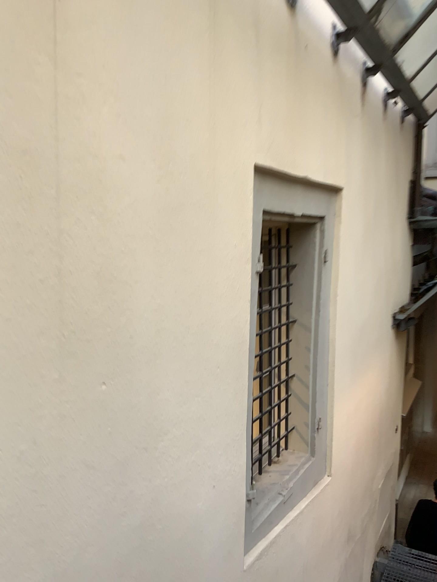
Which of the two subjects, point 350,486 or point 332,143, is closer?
point 332,143

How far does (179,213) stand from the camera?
4.55ft

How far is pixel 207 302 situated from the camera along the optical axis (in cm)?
156

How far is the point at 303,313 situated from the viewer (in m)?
2.80

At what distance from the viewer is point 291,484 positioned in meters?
2.56

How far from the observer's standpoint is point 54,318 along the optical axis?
101 centimetres

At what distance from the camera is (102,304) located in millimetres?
1133

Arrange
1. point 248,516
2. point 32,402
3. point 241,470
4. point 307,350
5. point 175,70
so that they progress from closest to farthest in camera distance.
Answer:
point 32,402, point 175,70, point 241,470, point 248,516, point 307,350

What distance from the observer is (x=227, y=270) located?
65.2 inches

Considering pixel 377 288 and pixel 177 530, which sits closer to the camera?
pixel 177 530

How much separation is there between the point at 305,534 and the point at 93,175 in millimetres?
2357

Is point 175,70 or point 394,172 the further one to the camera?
point 394,172

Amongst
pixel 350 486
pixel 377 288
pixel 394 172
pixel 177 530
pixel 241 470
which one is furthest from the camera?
pixel 394 172

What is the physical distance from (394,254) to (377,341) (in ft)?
2.82

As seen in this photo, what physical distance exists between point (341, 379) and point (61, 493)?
89.9 inches

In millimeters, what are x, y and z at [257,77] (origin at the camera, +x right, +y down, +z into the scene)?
(136, -765, 1748)

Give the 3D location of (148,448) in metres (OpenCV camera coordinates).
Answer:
(-0.20, 0.44, 1.34)

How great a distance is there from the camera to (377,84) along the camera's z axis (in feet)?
10.1

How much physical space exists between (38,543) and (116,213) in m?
0.74

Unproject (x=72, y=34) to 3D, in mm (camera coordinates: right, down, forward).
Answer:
(-303, -528, 1002)

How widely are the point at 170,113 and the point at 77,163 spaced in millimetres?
384

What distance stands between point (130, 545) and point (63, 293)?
2.39 ft

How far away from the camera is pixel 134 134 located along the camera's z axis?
3.90 feet
